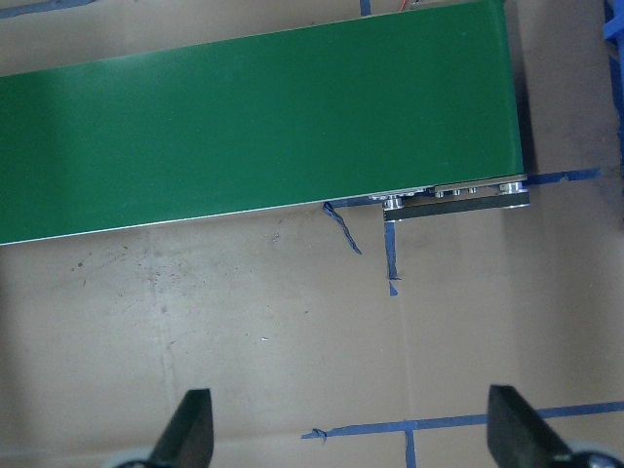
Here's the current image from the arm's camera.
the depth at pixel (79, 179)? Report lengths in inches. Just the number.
16.1
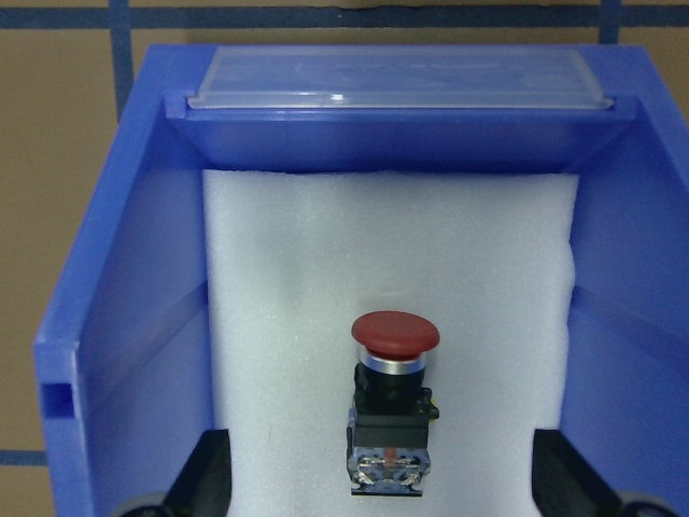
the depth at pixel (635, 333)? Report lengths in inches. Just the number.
7.3
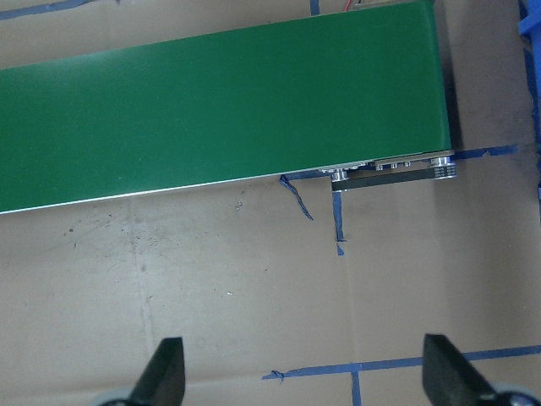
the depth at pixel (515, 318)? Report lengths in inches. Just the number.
18.3
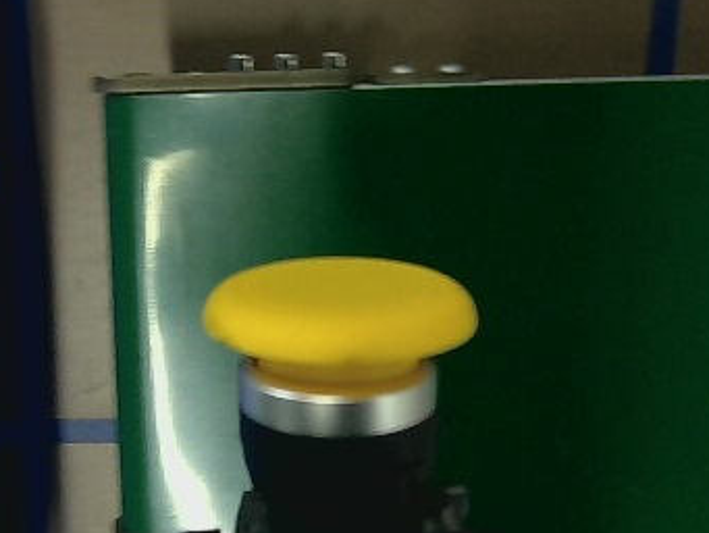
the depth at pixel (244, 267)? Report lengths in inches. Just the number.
12.0
